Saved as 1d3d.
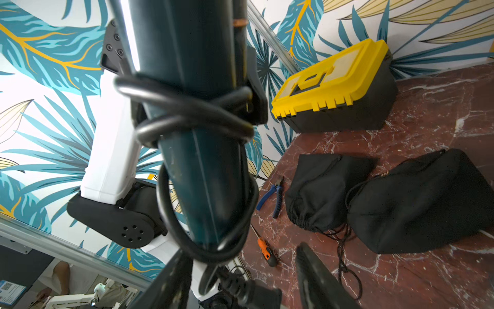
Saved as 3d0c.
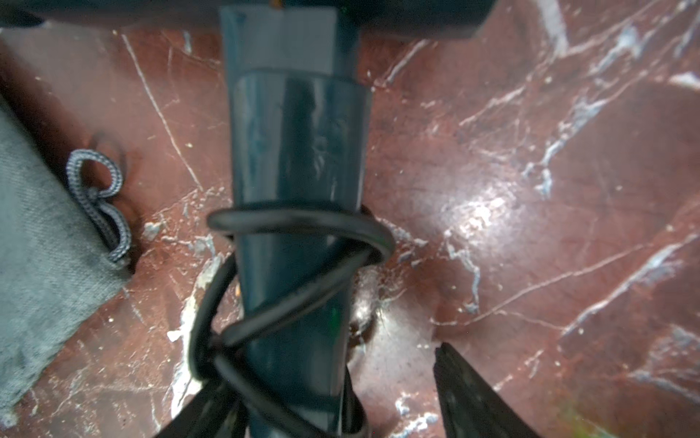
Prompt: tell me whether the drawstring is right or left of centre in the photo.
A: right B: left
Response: B: left

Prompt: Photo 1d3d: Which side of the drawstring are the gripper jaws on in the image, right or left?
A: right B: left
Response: B: left

